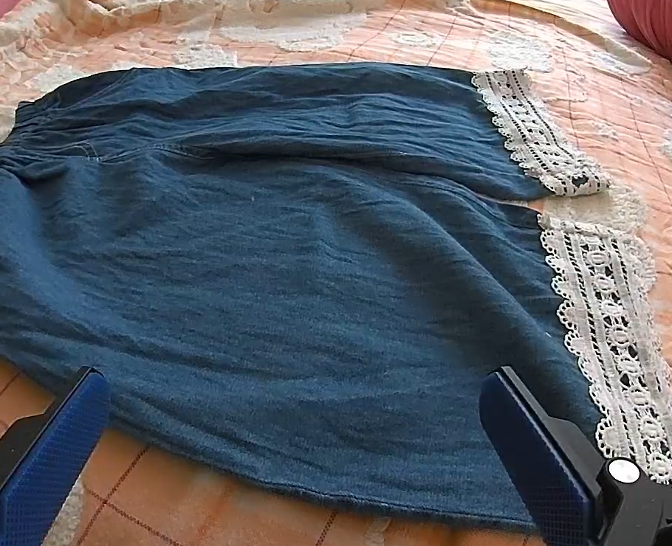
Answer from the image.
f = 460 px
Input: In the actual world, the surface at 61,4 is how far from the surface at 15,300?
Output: approximately 23.2 inches
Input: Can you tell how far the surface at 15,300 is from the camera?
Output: approximately 7.3 inches
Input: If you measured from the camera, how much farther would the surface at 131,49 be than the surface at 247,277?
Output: approximately 10.9 inches
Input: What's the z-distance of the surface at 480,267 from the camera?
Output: approximately 8.8 inches
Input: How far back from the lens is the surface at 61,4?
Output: approximately 20.0 inches
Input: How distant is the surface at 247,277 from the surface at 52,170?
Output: approximately 7.4 inches
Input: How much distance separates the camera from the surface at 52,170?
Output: approximately 10.9 inches
